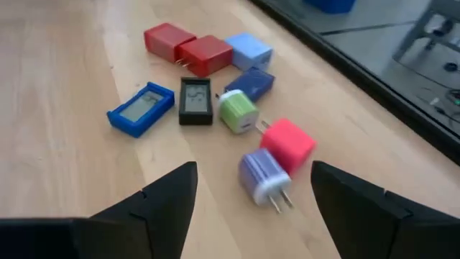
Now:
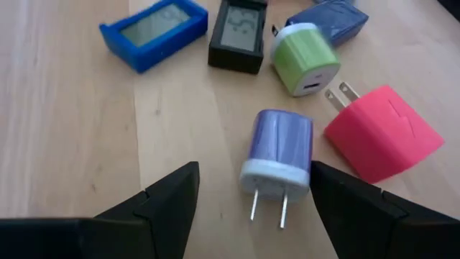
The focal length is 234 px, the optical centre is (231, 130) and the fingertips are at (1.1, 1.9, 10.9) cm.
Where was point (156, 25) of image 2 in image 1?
[142, 105]
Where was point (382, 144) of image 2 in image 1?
[285, 151]
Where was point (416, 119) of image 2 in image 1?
[301, 133]
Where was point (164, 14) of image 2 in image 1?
[146, 98]
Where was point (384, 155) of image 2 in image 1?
[288, 157]
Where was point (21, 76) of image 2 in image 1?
[58, 154]
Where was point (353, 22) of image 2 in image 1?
[266, 82]
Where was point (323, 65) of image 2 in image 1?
[248, 113]
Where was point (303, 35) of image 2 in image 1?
[235, 97]
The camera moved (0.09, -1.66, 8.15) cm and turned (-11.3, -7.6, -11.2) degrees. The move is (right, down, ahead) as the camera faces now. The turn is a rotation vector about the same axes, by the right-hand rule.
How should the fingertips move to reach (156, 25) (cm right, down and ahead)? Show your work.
Match in image 1: (142, 105)
Lens distortion: small
With the camera's turn undone = (142, 105) rotated by (11.3, 7.6, 11.2) degrees = (184, 45)
Shift in x = 184 - 156 = 28 px
Pixels from centre = 184 - 231 = -47 px
Depth = (focal length * move right - pixels from centre * move ahead) / shift = (234 * 0.09 - (-47) * 8.15) / 28 = (21.06 - (-383.05)) / 28 = 404.11 / 28 = 14.4 cm
Right of the camera = (x - centre x) * depth / focal length = (156 - 231) * 14.4 / 234 = -4.6 cm
Down from the camera = (y - centre y) * depth / focal length = (25 - 130) * 14.4 / 234 = -6.5 cm
Offset = (right, down, depth) - fingertips = (-4.6, -6.5, 14.4) - (1.1, 1.9, 10.9) = (-5.7, -8.4, 3.5) cm
Would the fingertips close on that exact spot? no
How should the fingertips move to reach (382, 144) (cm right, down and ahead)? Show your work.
Match in image 1: (285, 151)
Lens distortion: small
With the camera's turn undone = (285, 151) rotated by (11.3, 7.6, 11.2) degrees = (318, 118)
Shift in x = 318 - 382 = -64 px
Pixels from centre = 318 - 231 = 87 px
Depth = (focal length * move right - pixels from centre * move ahead) / shift = (234 * 0.09 - 87 * 8.15) / (-64) = (21.06 - 709.05) / (-64) = -687.99 / (-64) = 10.7 cm
Right of the camera = (x - centre x) * depth / focal length = (382 - 231) * 10.7 / 234 = 6.9 cm
Down from the camera = (y - centre y) * depth / focal length = (144 - 130) * 10.7 / 234 = 0.6 cm
Offset = (right, down, depth) - fingertips = (6.9, 0.6, 10.7) - (1.1, 1.9, 10.9) = (5.8, -1.3, -0.2) cm
Would the fingertips close on that exact spot? no
